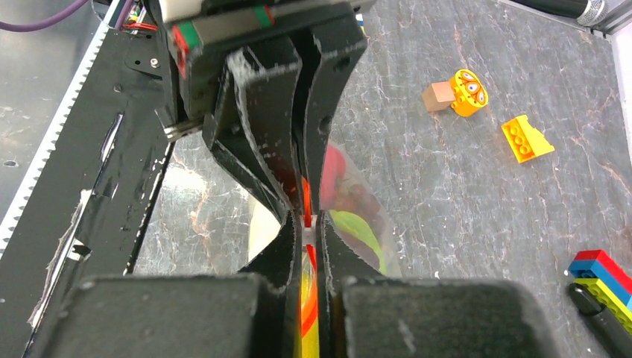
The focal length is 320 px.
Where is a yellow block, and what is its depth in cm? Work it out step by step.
Location: (530, 145)
Opposite edges: (516, 117), (537, 156)
Size in pixels = √((537 - 516)² + (156 - 117)²) = 44 px
Physical size ≈ 6.3 cm
Distance from the camera = focal length · physical size / size in pixels = 320 · 6.3 / 44 = 45.8 cm
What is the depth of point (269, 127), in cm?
12.0
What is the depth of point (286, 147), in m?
0.135
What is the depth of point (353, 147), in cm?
43.3
